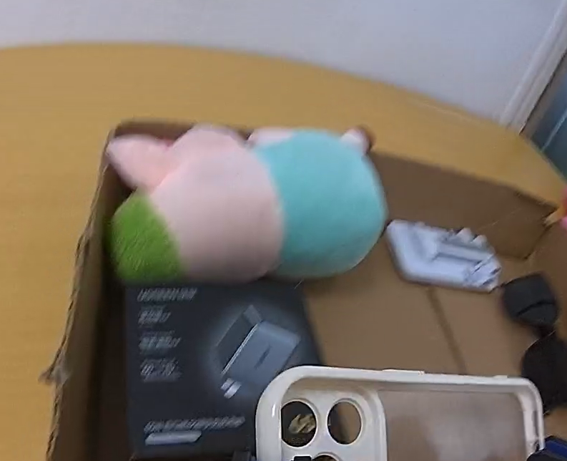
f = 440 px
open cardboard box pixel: (70, 356)
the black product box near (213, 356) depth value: 0.20 m.
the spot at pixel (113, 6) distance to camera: 0.65 m.
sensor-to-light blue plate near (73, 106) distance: No light blue plate visible.
